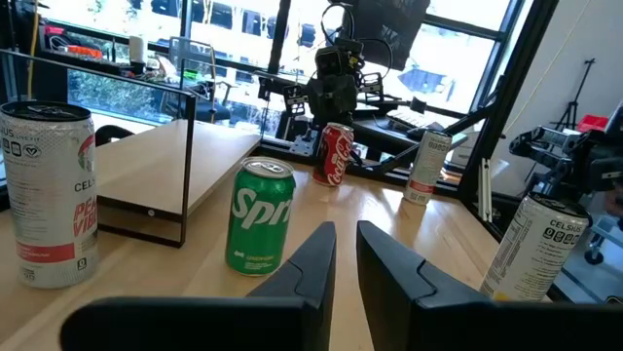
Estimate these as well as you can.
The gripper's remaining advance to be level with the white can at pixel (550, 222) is 7 inches.
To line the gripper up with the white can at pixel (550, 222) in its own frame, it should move 9 inches to the right and 3 inches down.
